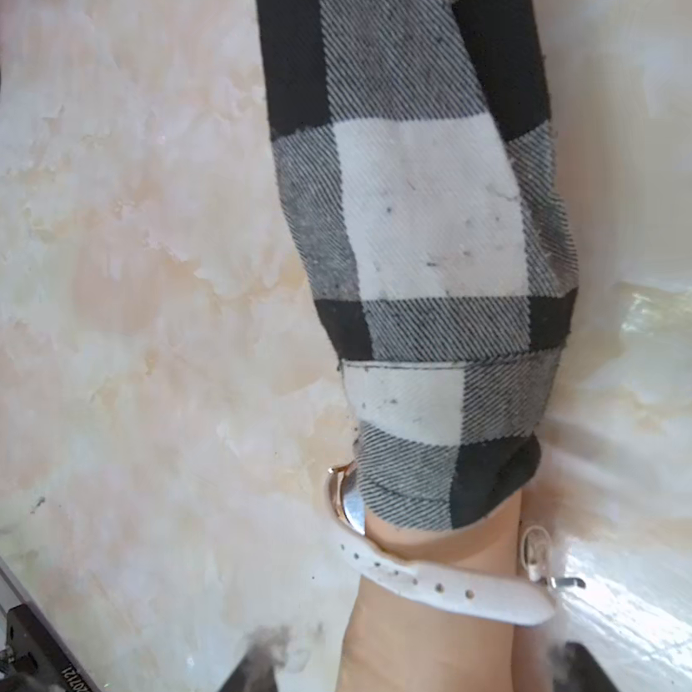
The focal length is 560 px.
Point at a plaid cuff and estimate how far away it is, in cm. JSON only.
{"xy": [408, 97], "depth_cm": 12.2}
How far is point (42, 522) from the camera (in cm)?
37.4
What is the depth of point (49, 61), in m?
0.318
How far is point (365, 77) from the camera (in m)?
0.123
